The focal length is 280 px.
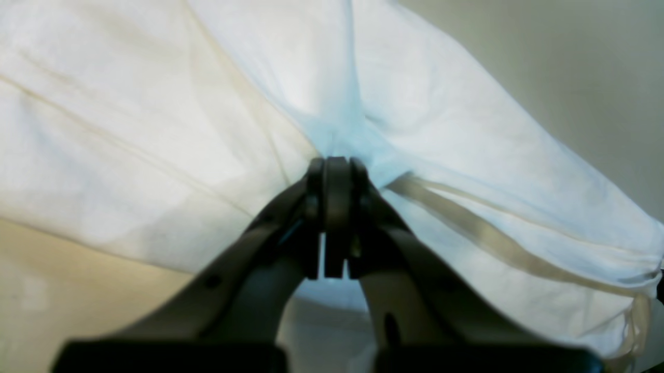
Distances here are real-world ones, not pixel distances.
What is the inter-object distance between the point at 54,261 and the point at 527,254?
11.23 inches

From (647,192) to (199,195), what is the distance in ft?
1.275

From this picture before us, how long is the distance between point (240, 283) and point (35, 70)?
0.156 meters

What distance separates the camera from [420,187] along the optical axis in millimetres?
178

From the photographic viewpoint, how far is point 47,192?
0.134 meters

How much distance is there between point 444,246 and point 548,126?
0.443 feet

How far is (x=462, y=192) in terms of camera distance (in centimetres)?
18.4

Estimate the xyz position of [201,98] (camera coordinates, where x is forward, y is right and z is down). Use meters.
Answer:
(0.144, -0.070, -0.047)

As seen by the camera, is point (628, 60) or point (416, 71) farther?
point (628, 60)

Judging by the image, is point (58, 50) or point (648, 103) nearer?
point (58, 50)

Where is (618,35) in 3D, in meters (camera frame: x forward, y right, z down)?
(0.239, 0.245, -0.134)

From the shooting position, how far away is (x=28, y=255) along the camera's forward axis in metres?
0.138

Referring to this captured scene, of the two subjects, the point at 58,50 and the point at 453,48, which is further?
the point at 453,48

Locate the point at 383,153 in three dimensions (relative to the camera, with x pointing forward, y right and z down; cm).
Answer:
(16.8, 2.7, -2.2)

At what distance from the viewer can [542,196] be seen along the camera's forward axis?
204mm

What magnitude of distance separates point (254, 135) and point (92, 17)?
0.096 metres

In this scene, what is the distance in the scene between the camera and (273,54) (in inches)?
5.87

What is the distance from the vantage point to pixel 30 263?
138mm

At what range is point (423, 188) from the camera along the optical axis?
179 millimetres

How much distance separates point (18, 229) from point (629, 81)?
1.473ft

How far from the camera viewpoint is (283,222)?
0.086m
